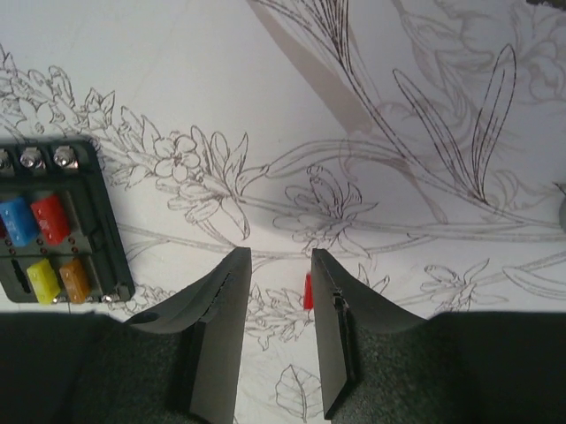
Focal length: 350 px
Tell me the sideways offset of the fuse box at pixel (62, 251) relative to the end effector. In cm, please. Left by 9.4 cm
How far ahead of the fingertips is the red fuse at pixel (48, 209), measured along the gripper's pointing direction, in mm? About 7 mm
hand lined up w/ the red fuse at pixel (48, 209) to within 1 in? No
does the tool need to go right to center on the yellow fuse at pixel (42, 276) No
